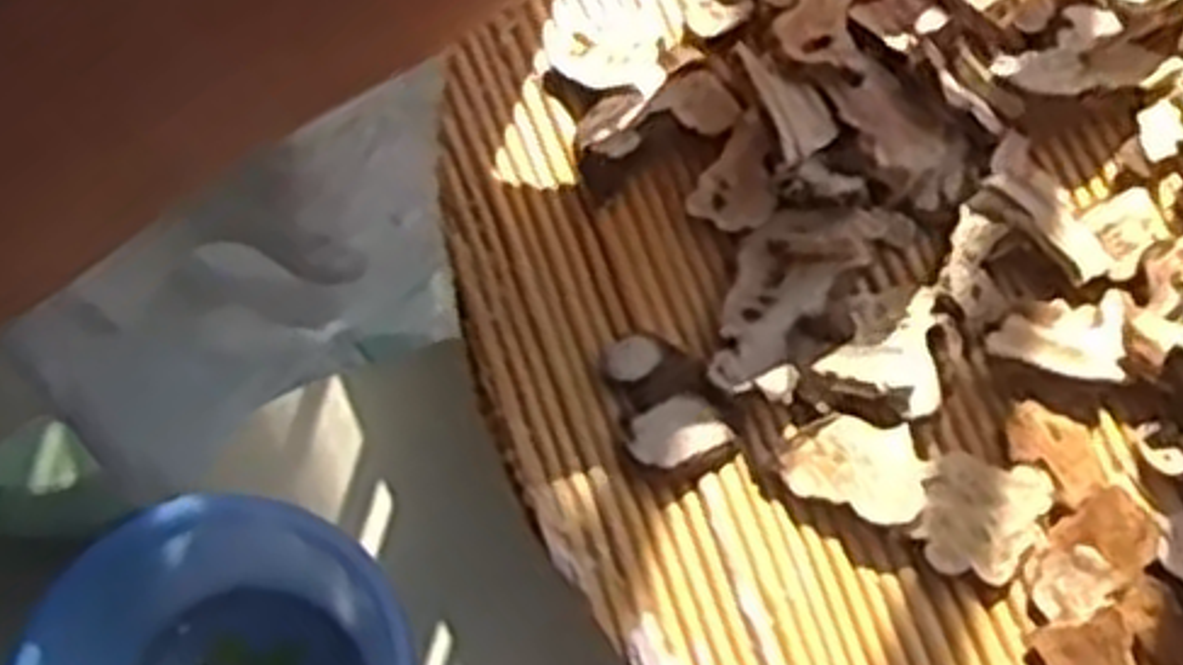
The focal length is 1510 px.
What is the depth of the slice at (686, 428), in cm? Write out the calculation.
Opposite edges: (634, 458), (719, 411)
Physical size ≈ 2.3 cm
Size in the image = √((719 − 634)² + (458 − 411)²) = 97 px
Distance = focal length × physical size ÷ size in the image = 1510 × 2.3 ÷ 97 = 35.8 cm
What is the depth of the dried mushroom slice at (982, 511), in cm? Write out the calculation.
Opposite edges: (926, 480), (1048, 514)
Physical size ≈ 2.9 cm
Size in the image = √((1048 − 926)² + (514 − 480)²) = 127 px
Distance = focal length × physical size ÷ size in the image = 1510 × 2.9 ÷ 127 = 34.5 cm
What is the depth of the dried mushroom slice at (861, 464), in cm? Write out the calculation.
Opposite edges: (776, 469), (929, 469)
Physical size ≈ 3.5 cm
Size in the image = 929 − 776 = 153 px
Distance = focal length × physical size ÷ size in the image = 1510 × 3.5 ÷ 153 = 34.5 cm
